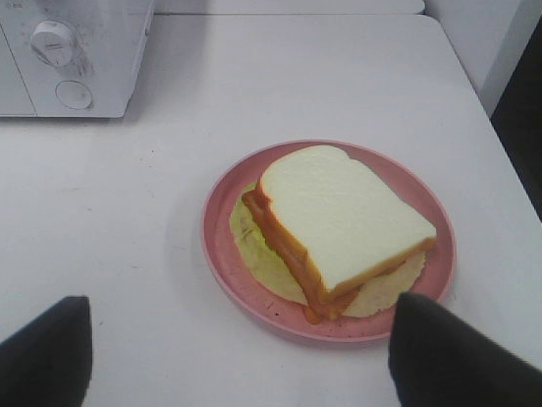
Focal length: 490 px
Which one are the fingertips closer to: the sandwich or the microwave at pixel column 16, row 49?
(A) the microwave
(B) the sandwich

B

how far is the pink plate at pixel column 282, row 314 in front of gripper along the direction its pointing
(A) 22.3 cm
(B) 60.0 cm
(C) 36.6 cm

A

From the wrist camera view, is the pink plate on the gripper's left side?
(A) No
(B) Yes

A

